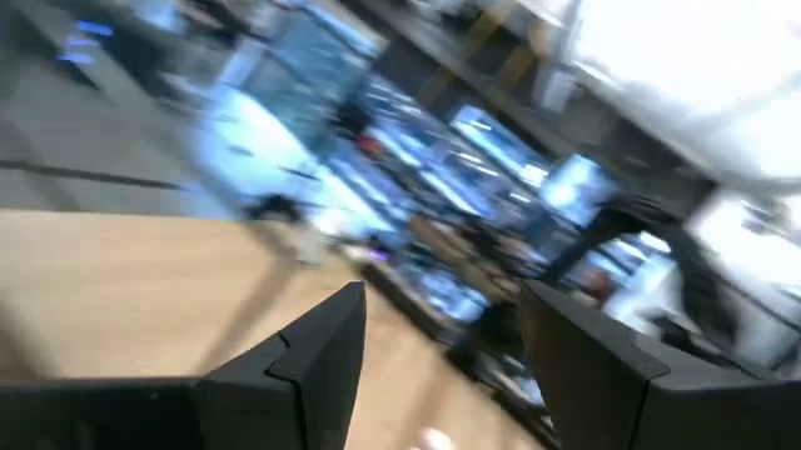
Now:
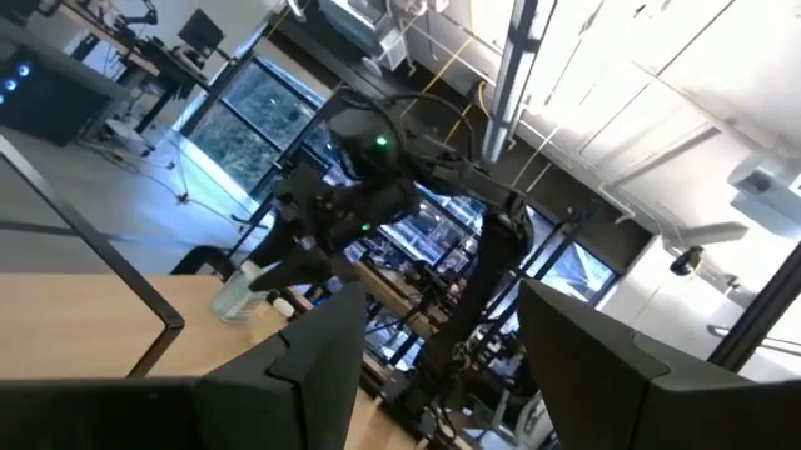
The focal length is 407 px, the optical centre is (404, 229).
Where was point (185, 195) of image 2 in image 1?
[243, 148]
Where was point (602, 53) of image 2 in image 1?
out of view
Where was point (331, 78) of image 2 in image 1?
[380, 24]
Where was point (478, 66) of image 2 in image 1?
[540, 4]
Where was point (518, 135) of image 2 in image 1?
[580, 82]
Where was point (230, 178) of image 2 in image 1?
[284, 130]
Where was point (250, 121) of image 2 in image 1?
[298, 73]
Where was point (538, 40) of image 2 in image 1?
out of view
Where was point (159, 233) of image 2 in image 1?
[221, 184]
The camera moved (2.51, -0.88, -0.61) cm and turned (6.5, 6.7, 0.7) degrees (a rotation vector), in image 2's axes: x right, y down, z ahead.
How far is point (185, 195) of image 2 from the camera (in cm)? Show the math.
Match in image 1: (243, 148)
Lens distortion: small
Without the rotation = (243, 148) rotated by (-6.5, -6.7, -0.7) degrees = (187, 194)
Shift in x = 187 − 185 = 2 px, too small to triangulate
Depth ≈ 354.6 cm
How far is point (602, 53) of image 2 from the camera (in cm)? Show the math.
Match in image 1: out of view, so can't triangulate
Depth ≈ 279.2 cm
